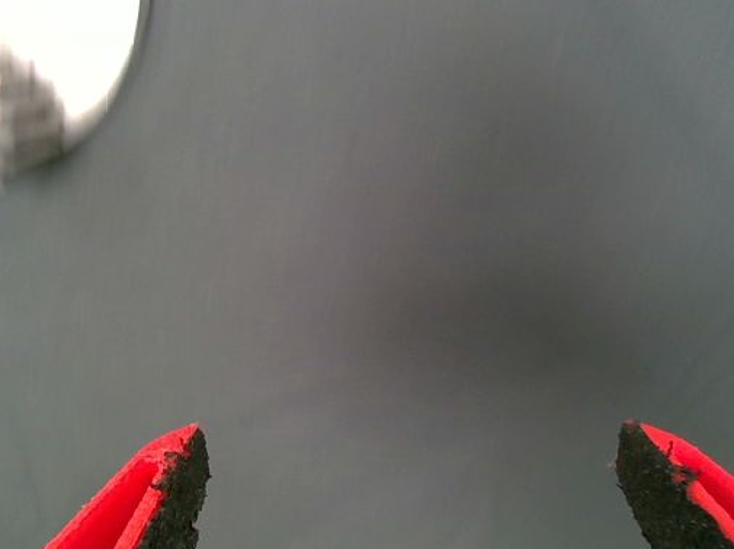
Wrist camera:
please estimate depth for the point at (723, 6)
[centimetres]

Close to 16.8 cm.

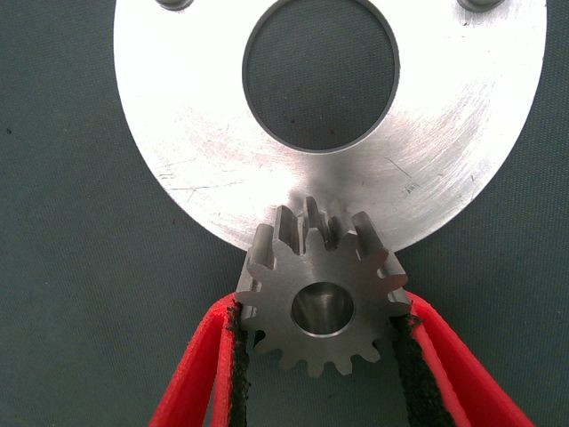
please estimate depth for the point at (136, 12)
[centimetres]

Close to 10.9 cm.

